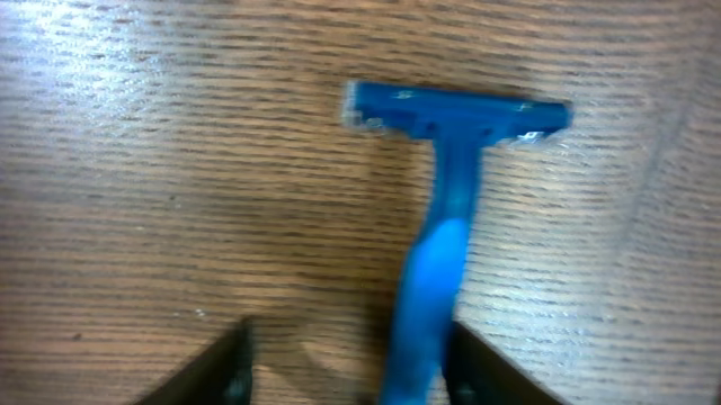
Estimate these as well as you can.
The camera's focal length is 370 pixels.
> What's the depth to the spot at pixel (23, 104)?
Looks like 7.5 cm.
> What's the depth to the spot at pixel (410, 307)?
Looks like 8.3 cm.
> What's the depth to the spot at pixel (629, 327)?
Looks like 9.6 cm.
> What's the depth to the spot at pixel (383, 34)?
Looks like 7.1 cm.
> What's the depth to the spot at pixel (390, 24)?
Looks like 7.0 cm.
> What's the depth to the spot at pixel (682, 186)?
Looks like 8.2 cm.
